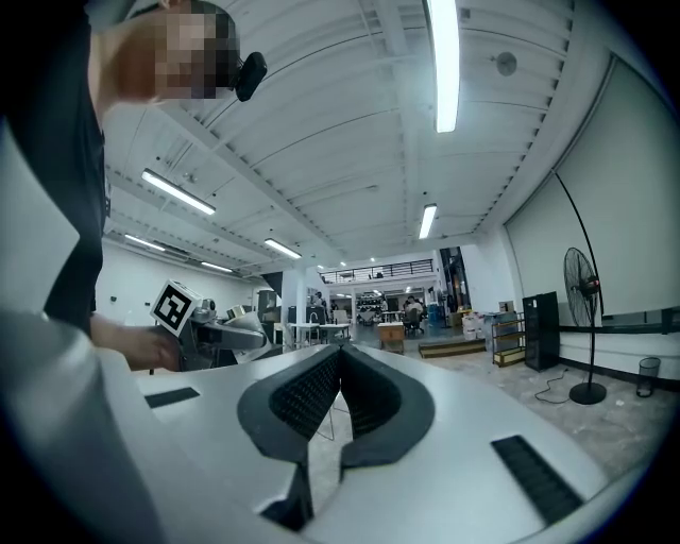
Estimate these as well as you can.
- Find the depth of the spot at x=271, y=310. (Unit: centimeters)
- 526.9 centimeters
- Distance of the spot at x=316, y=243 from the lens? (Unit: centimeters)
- 424.1 centimeters
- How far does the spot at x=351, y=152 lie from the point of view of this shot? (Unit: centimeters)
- 167.5 centimeters
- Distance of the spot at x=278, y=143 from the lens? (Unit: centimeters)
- 149.3 centimeters
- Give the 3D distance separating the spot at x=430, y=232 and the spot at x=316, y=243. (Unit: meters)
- 3.019 meters
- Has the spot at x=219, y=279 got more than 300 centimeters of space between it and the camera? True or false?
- true
